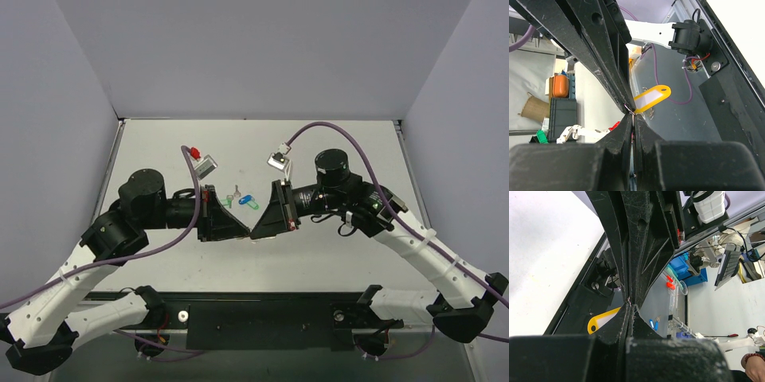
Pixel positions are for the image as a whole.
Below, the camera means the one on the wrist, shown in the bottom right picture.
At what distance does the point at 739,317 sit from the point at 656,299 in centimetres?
179.2

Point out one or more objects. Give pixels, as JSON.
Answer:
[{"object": "yellow keyring tag", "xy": [603, 320]}, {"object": "thin metal ring", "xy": [630, 303]}]

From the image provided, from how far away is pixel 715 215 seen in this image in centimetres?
37.8

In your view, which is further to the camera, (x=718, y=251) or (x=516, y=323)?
(x=718, y=251)

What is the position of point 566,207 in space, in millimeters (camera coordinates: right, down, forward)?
(-269, -314, 602)

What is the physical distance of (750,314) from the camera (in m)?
2.00

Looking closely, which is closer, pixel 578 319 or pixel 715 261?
pixel 578 319

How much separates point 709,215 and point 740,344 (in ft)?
2.59

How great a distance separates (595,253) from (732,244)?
574 millimetres

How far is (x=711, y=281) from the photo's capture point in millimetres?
2638

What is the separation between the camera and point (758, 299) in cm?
203.3

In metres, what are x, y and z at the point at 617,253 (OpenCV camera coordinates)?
(-0.016, -0.031, 0.142)

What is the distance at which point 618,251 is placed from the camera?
5.57 inches

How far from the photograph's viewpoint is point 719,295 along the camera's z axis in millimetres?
2417

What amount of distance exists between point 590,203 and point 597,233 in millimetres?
156

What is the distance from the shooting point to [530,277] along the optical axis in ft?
1.43

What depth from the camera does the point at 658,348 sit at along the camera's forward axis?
33 millimetres

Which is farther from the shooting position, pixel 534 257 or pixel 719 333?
pixel 719 333
